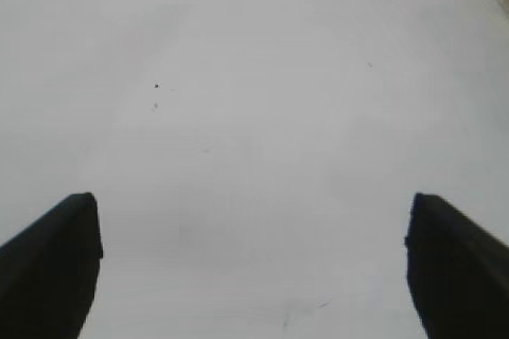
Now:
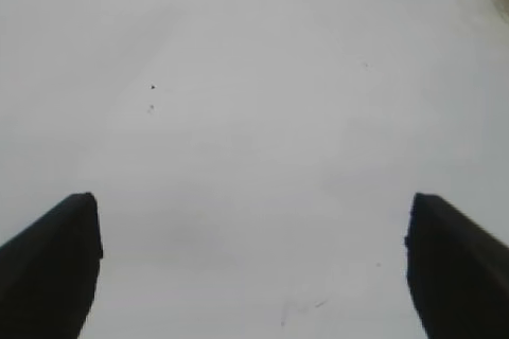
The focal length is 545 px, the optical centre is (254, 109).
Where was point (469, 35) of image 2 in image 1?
[474, 36]
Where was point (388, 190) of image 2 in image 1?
[392, 191]
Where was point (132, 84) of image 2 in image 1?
[135, 82]
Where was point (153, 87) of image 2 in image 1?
[156, 86]
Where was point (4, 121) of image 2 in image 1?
[7, 118]
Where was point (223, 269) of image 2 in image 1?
[225, 269]
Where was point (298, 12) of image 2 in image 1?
[302, 11]
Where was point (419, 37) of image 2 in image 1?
[424, 38]
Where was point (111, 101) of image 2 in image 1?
[115, 99]
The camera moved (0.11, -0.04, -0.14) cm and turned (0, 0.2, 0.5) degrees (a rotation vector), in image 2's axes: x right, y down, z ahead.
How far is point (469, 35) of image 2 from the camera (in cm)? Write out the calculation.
Same point in image 1: (474, 36)
Lens distortion: small
Corrected for the turn = (474, 36) rotated by (0, -0.2, -0.5) degrees = (471, 34)
Shift in x = 471 - 469 = 2 px, too small to triangulate
Depth ~ 44.8 cm
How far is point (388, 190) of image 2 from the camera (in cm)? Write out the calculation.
Same point in image 1: (392, 191)
Lens distortion: small
Corrected for the turn = (392, 191) rotated by (0, -0.2, -0.5) degrees = (391, 190)
Shift in x = 391 - 388 = 3 px, too small to triangulate
Depth ~ 37.8 cm
